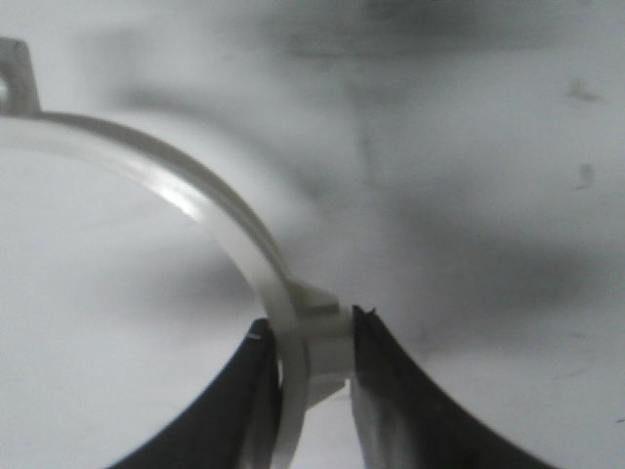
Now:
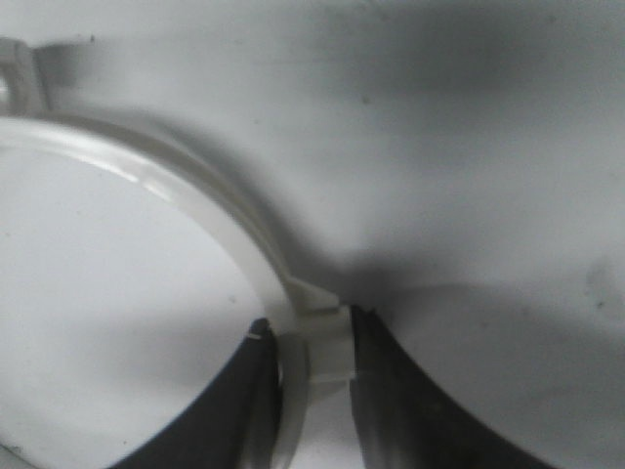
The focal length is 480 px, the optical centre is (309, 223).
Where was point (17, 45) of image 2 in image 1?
moved
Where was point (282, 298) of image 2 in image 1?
moved
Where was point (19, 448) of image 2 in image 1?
out of view
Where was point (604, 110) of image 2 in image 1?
out of view
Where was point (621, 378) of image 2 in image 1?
out of view
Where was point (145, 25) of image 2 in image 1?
out of view
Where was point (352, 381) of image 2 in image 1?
on the gripper
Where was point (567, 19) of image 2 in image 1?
out of view
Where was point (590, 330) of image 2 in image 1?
out of view
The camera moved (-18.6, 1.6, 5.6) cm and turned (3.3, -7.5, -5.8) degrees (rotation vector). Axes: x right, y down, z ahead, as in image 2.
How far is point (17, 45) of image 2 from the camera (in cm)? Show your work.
Match in image 1: it moved, so can't triangulate
Estimated depth ≈ 10.5 cm
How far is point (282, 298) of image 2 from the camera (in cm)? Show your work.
Match in image 1: it moved, so can't triangulate
Estimated depth ≈ 10.7 cm
